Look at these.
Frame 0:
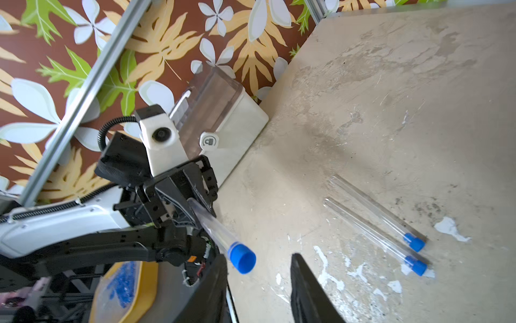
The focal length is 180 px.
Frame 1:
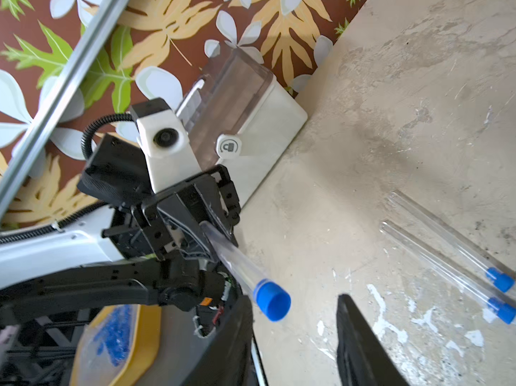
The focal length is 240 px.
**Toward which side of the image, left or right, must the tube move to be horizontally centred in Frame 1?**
left

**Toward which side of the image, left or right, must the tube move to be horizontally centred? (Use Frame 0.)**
left

